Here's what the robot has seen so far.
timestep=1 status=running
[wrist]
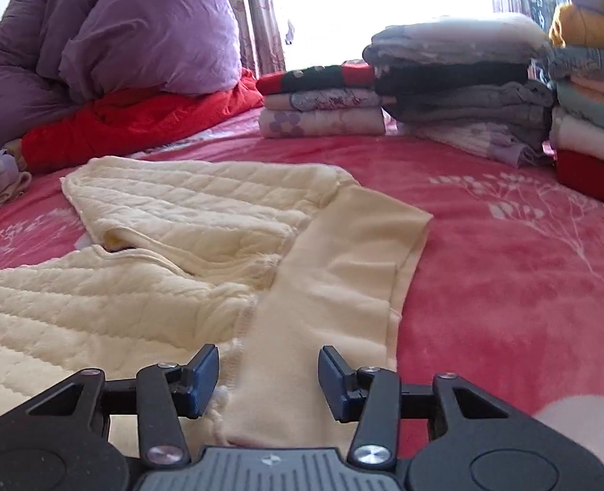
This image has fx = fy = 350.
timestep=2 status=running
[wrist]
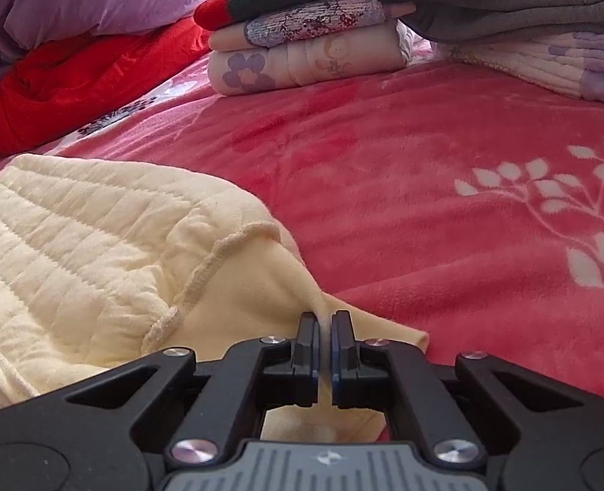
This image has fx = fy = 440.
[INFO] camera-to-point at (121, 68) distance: 23.4 in.
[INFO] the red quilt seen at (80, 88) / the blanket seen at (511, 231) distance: 24.0 in.
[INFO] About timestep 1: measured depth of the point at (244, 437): 4.8 in.
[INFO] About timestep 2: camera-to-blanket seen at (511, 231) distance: 7.3 in.
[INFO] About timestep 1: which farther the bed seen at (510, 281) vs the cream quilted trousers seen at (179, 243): The cream quilted trousers.
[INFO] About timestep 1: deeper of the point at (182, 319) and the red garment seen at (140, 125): The red garment seen at (140, 125).
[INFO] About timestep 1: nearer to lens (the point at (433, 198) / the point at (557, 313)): The point at (557, 313).
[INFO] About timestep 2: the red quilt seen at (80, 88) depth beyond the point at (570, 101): 12.2 in.
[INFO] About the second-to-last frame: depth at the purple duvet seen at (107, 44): 22.2 in.
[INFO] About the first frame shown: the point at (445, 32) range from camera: 14.4 in.
